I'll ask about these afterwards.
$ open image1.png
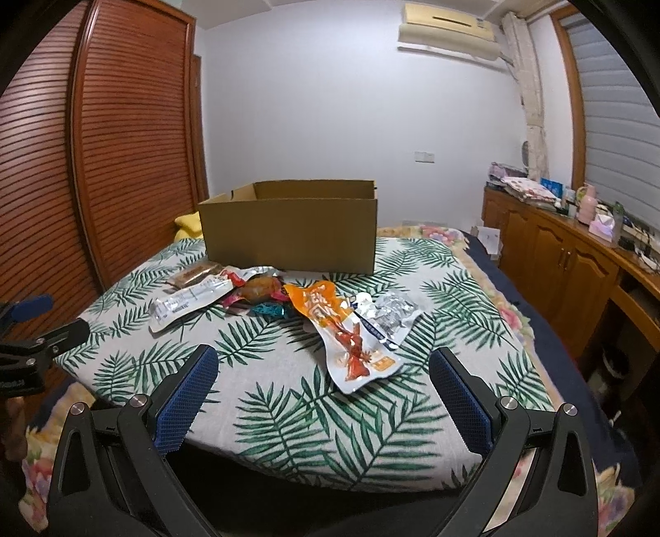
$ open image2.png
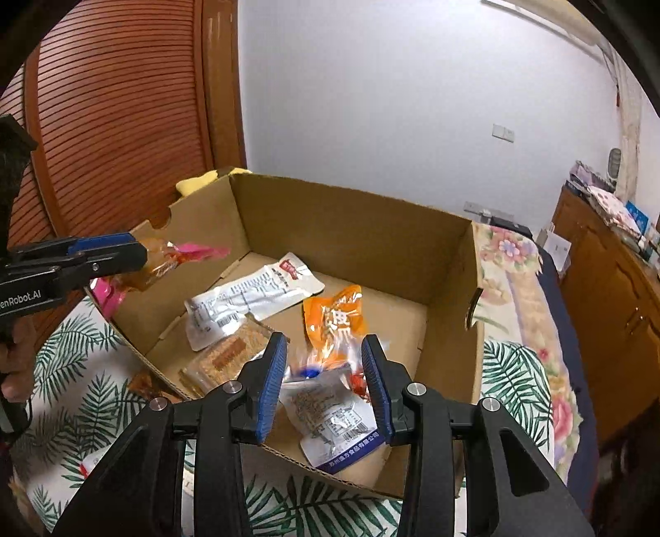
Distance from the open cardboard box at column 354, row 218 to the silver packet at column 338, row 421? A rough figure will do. 20 cm.
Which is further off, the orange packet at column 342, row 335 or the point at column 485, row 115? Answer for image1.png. The point at column 485, row 115.
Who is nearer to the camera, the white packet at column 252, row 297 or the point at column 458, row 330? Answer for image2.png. The point at column 458, row 330.
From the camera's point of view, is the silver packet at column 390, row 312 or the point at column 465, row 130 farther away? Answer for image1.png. The point at column 465, row 130.
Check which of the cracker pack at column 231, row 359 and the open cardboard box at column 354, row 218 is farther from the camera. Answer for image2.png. The open cardboard box.
